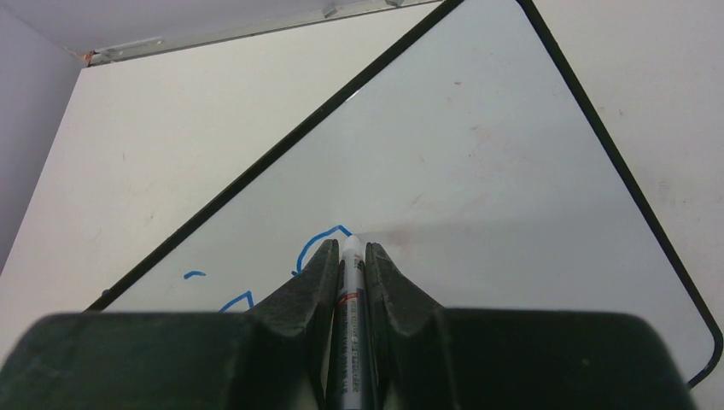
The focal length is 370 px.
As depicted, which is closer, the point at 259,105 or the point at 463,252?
the point at 463,252

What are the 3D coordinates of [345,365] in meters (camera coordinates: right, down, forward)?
(-0.003, 0.036, 0.082)

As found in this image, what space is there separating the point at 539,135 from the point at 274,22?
20.07 inches

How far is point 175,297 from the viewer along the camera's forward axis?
7.17 inches

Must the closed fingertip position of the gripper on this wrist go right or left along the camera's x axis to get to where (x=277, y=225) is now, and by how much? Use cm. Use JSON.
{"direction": "left", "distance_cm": 3.6}

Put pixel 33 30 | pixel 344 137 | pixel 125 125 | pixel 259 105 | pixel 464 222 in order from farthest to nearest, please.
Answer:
pixel 33 30, pixel 125 125, pixel 259 105, pixel 464 222, pixel 344 137

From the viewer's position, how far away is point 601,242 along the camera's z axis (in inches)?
8.10

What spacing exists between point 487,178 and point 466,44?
6.5 cm

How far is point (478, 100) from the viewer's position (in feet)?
0.56

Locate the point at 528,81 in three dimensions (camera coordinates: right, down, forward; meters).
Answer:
(0.078, -0.057, 0.170)

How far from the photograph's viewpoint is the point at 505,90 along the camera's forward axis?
0.17 m

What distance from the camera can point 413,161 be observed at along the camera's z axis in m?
0.18

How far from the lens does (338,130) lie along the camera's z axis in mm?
169

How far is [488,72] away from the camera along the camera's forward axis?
167 mm

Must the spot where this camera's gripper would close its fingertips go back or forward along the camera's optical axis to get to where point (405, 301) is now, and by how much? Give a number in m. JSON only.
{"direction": "back", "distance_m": 0.064}

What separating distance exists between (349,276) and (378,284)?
20 mm

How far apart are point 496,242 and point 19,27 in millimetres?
847

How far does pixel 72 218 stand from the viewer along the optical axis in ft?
1.84

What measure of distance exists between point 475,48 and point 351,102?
60mm

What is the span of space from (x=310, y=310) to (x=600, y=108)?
1.239 feet

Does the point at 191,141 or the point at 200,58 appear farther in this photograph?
the point at 200,58

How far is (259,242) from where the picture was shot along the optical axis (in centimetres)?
18.0

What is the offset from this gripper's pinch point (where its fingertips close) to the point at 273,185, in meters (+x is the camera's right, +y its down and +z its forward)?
(-0.037, -0.027, 0.024)

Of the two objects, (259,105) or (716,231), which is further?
(259,105)

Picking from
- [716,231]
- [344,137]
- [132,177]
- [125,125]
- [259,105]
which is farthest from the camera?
[125,125]

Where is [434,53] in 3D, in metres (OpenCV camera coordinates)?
(0.033, -0.066, 0.162)

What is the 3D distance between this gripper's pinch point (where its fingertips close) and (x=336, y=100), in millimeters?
66
